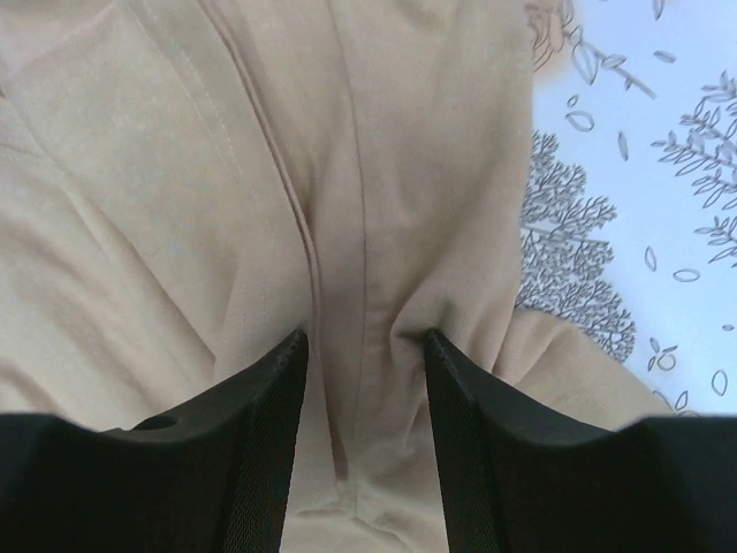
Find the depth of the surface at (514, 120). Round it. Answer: 0.13 metres
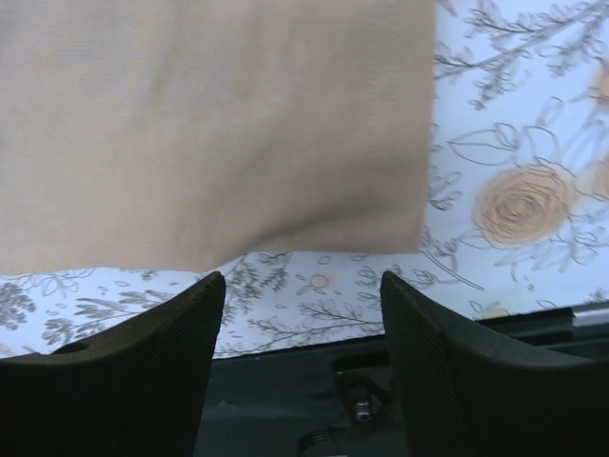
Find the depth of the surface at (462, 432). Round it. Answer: 0.07 metres
